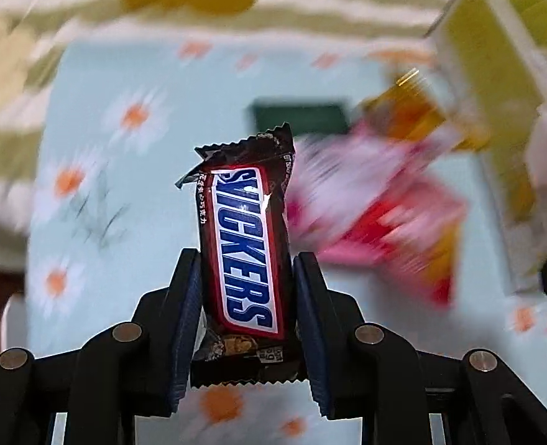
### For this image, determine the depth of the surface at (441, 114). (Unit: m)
0.242 m

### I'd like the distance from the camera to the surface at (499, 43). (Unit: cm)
29.5 cm

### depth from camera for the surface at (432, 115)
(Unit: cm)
24.3 cm

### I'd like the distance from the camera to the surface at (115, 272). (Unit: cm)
24.6 cm

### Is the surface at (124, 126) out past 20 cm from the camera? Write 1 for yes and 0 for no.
1

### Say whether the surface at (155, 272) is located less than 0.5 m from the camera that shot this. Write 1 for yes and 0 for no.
1

